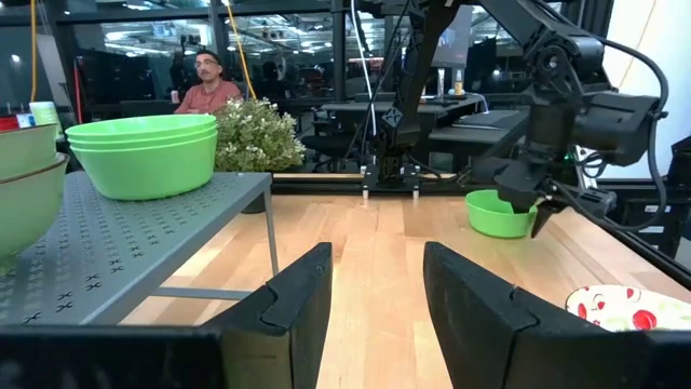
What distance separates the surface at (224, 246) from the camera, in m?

0.557 m

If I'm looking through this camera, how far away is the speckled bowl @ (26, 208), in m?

0.162 m

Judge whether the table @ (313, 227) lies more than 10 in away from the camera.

yes

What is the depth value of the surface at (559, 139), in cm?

44.7 cm

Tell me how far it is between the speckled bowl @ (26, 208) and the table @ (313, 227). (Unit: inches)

18.5 in

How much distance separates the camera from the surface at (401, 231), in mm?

589 mm

